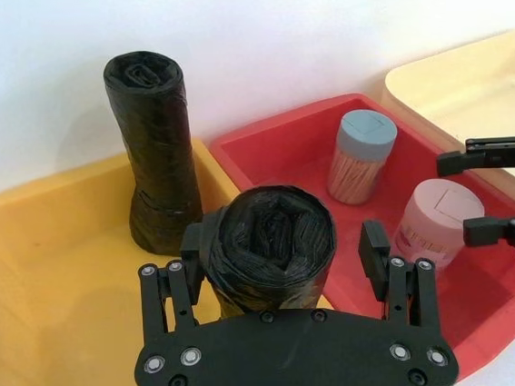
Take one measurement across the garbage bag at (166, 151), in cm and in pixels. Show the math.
Physical size ≈ 4.0 cm
Endpoints: (129, 158), (190, 147)
Size in the image = sqrt((190 - 129)^2 + (158 - 147)^2) = 62 px
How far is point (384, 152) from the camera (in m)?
0.311
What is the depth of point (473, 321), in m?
0.282
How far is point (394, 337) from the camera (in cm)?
11.7
